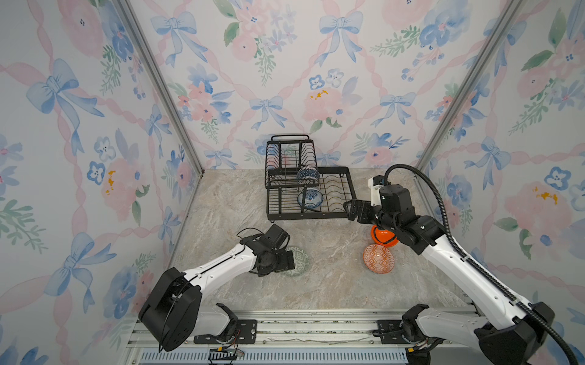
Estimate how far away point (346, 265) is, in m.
0.906
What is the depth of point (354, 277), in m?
0.875
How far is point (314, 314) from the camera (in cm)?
81.6
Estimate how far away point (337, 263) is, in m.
0.909
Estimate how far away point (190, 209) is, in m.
1.127
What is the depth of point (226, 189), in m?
1.148
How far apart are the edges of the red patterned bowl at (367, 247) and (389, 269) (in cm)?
11.5
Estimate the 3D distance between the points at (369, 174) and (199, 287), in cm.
100.8
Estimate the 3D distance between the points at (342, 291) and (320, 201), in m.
0.387
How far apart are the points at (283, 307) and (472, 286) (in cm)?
57.7
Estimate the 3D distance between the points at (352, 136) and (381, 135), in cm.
14.0
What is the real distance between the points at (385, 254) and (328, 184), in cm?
43.1
